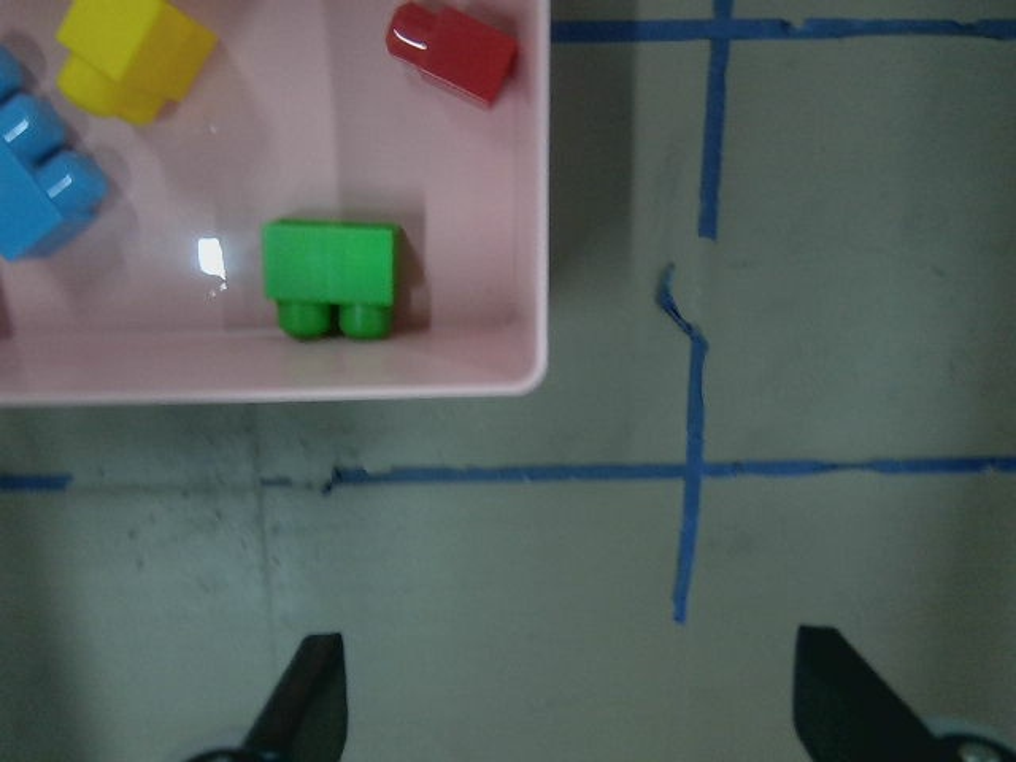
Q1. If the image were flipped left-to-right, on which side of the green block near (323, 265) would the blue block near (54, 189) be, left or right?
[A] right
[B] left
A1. A

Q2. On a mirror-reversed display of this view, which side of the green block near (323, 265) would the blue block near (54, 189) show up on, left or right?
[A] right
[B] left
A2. A

